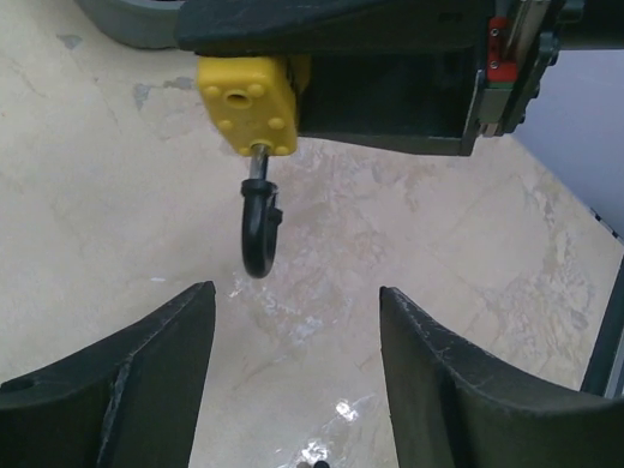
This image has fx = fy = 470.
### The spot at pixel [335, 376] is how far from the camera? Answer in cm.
33.6 centimeters

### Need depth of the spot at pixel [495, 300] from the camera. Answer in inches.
16.8 inches

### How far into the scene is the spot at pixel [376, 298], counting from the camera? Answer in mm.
379 millimeters

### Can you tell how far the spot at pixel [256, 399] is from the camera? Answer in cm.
30.8 centimeters

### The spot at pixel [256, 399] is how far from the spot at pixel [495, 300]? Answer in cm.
24.2 centimeters

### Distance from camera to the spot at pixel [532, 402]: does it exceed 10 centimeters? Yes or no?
no

